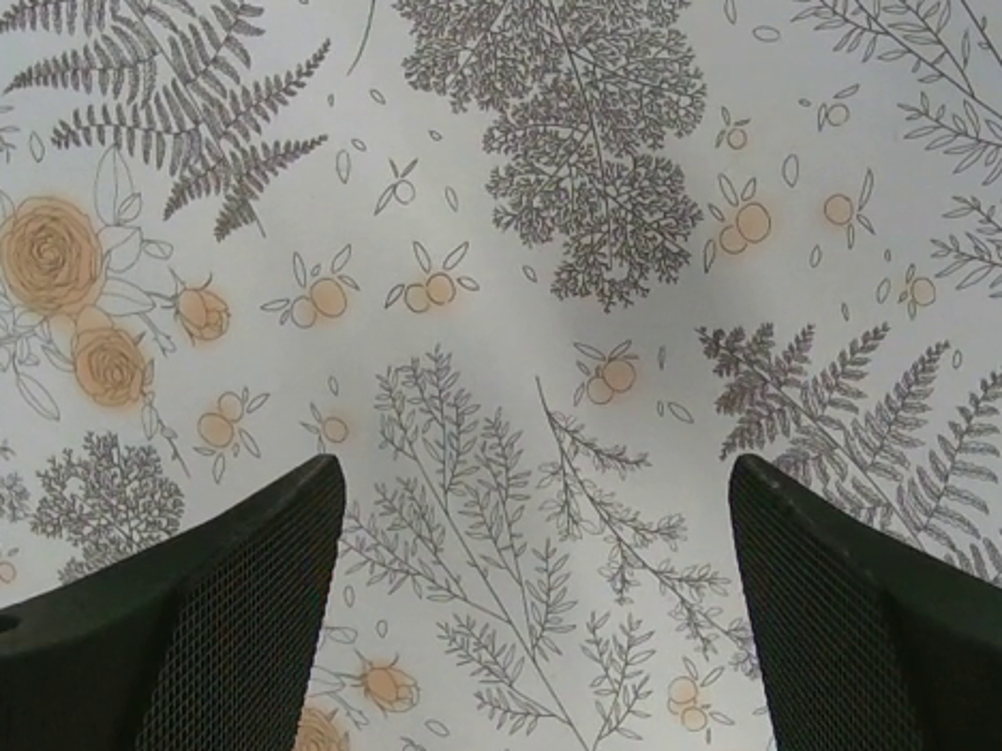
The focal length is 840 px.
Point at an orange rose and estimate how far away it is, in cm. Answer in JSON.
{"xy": [50, 253], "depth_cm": 27.8}
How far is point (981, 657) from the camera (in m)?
0.064
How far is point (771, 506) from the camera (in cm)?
12.3
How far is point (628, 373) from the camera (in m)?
0.256
